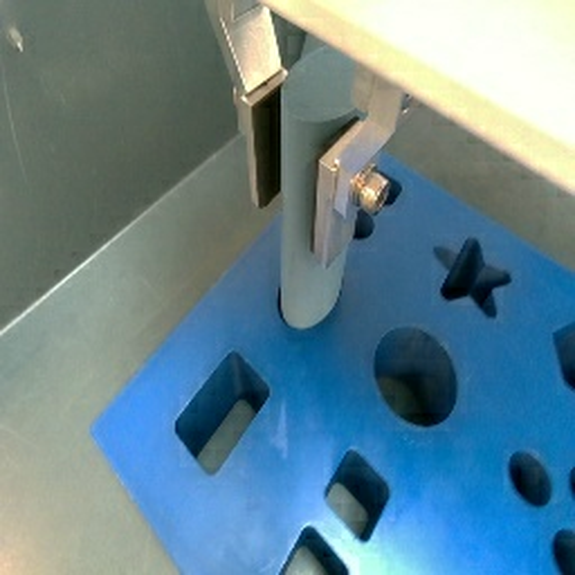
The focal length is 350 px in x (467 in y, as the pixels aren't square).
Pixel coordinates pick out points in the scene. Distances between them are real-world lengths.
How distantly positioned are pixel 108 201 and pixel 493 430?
0.930ft

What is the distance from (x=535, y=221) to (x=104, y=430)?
310 millimetres

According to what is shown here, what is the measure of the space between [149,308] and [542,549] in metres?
0.245

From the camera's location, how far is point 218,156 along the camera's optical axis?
335mm

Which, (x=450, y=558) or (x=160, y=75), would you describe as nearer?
(x=450, y=558)

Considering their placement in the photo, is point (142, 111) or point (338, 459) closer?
point (338, 459)

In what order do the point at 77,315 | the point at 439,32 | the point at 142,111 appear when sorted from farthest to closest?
the point at 142,111, the point at 77,315, the point at 439,32

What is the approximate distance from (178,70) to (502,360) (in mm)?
279

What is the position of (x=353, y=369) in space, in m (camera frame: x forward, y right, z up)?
(0.182, 0.038, -0.032)

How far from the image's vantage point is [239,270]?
0.691 ft

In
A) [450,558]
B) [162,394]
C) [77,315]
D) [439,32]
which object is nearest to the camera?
[439,32]

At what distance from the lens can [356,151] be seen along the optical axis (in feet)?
0.356

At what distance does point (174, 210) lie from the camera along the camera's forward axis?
0.993 feet

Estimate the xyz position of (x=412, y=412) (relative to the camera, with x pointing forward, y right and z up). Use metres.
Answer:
(0.218, 0.082, -0.059)

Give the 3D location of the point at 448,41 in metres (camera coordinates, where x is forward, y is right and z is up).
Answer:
(0.064, 0.031, 0.034)

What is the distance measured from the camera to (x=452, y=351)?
0.612 feet

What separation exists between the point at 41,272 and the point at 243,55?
8.71 inches

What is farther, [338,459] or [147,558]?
[147,558]

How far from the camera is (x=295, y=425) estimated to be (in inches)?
6.65

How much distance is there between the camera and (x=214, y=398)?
0.634 ft

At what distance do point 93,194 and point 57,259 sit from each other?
0.149 ft

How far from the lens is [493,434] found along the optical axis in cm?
16.7

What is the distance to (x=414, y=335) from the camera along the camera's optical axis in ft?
0.644
